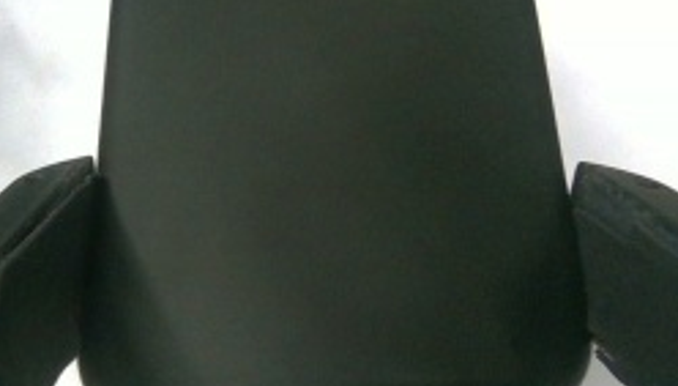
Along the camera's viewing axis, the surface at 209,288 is 85 millimeters out.
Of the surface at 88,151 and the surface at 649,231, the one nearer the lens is the surface at 649,231.
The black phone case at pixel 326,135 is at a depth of 90 millimeters.
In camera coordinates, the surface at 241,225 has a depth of 87 millimeters.
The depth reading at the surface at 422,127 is 91 millimeters.
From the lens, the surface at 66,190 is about 80 millimeters away.
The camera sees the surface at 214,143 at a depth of 89 millimeters.
